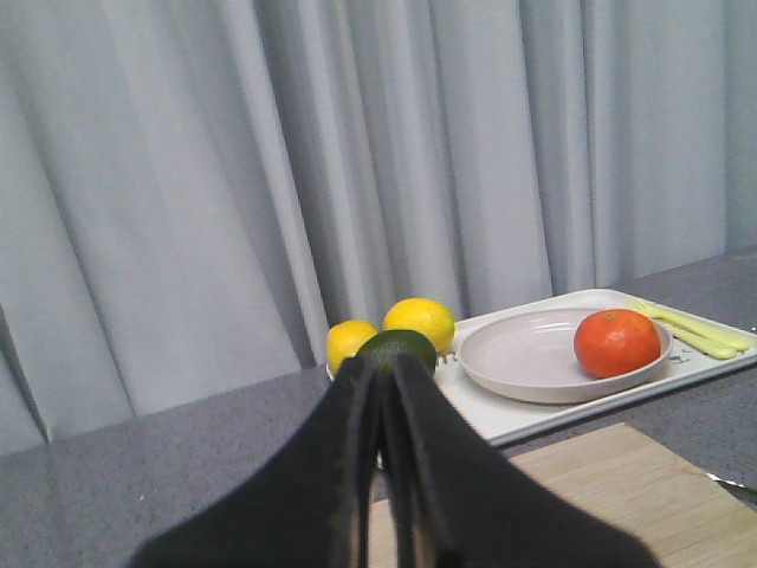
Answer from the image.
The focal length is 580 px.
Suppose this photo were printed on window glass so it reads correctly from indoors. Seen from indoors, is the orange at (616, 342) to the right or left of the lemon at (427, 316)?
Answer: right
Sweeping your gaze from the left side of the picture, which of the lemon or the orange at (616, 342) would you notice later?
Answer: the orange
